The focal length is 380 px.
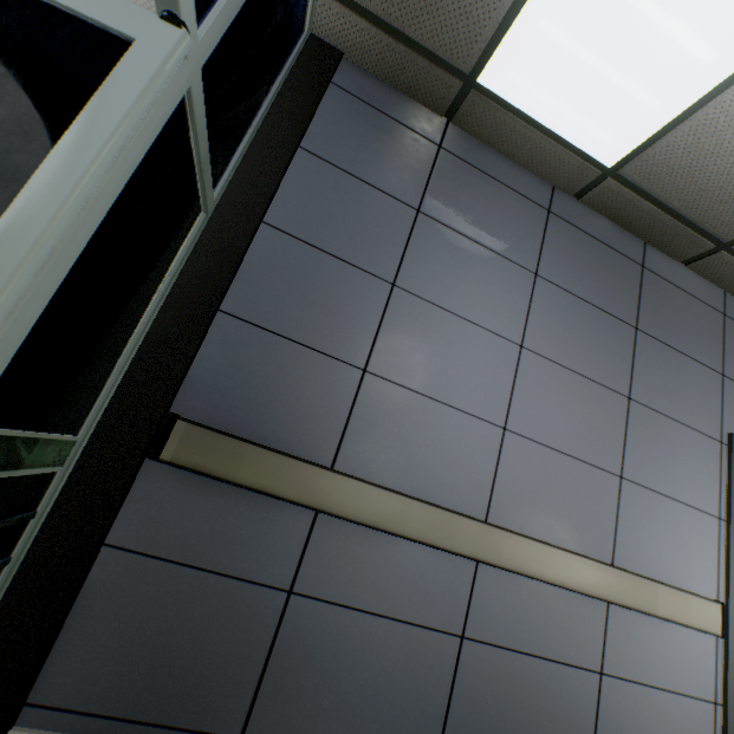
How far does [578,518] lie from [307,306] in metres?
1.79

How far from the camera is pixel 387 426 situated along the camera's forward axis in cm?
178

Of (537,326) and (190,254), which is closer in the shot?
(190,254)

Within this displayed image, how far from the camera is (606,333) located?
236 cm

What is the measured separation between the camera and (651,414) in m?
2.34

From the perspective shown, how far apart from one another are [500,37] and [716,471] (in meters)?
2.84

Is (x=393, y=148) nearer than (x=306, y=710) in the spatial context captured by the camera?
No

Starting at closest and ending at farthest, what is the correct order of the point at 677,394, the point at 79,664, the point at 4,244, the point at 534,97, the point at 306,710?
1. the point at 4,244
2. the point at 79,664
3. the point at 306,710
4. the point at 534,97
5. the point at 677,394

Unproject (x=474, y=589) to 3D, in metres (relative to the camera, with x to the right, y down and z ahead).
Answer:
(0.50, 1.03, 1.75)

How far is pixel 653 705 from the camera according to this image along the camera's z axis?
1.91 metres

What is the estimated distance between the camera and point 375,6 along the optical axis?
1.88 meters

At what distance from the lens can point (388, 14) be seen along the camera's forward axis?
1899 mm

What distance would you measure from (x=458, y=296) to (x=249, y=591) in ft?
5.53

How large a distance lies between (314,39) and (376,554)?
267 cm

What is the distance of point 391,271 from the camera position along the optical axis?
1963 millimetres

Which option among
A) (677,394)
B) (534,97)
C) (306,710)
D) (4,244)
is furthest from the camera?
(677,394)

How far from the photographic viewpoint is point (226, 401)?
62.2 inches

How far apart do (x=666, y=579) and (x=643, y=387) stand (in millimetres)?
1098

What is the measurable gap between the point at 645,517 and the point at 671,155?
2.03 metres

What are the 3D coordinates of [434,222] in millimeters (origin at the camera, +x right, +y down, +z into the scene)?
(377, -804, 2114)

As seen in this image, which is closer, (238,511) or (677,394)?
(238,511)

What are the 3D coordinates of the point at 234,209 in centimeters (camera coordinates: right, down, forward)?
(-61, -72, 174)

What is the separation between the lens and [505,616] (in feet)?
5.79
